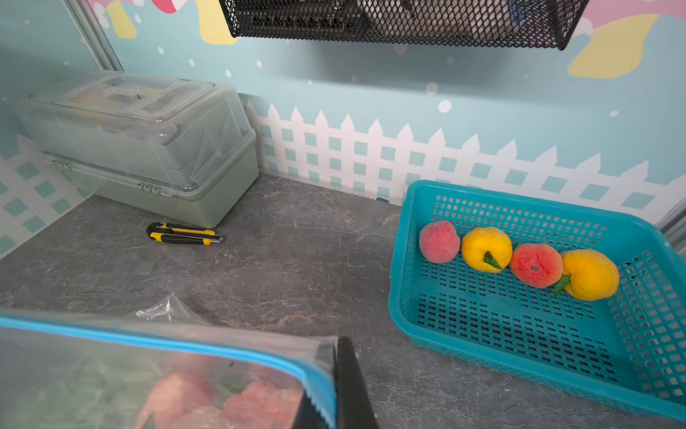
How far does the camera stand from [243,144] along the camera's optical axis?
551 mm

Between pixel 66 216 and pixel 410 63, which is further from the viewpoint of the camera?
pixel 66 216

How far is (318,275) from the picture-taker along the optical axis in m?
0.473

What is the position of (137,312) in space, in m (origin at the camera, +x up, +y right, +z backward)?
(-0.150, -0.338, -0.425)

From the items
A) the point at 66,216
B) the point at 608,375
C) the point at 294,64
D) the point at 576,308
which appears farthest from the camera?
the point at 66,216

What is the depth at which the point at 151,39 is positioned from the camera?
0.585 metres

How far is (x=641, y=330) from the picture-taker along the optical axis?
376mm

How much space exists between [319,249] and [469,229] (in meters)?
0.281

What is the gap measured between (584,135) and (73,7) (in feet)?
3.424

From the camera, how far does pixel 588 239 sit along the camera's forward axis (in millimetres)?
450

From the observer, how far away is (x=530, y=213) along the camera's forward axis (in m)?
0.453

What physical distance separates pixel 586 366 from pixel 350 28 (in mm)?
510

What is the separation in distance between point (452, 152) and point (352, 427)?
0.533 metres

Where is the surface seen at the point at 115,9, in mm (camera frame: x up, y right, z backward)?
(426, -508, -568)

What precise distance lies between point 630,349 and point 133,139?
792 millimetres

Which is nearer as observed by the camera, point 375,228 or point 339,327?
point 339,327

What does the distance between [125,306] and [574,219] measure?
2.464ft

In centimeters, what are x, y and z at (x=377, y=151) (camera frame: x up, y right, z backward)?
(12.8, 7.2, -57.7)

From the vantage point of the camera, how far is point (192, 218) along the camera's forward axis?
0.519 m

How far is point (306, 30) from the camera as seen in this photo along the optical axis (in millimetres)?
307

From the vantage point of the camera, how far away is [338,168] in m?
0.639

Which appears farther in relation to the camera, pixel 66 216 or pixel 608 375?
pixel 66 216

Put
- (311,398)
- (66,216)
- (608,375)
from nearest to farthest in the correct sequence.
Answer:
(311,398)
(608,375)
(66,216)
